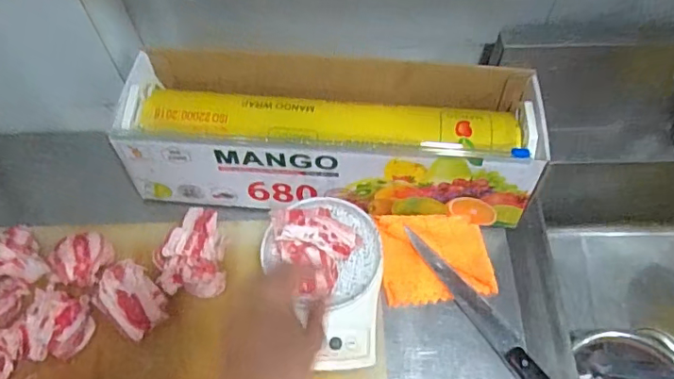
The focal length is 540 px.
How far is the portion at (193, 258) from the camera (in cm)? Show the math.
Edges: (195, 206), (195, 296)
Real span ≈ 10.9 cm
Apparent span = 296 − 206 = 90 px
Distance = focal length × real span ÷ apparent span = 540 × 10.9 ÷ 90 = 65.4 cm
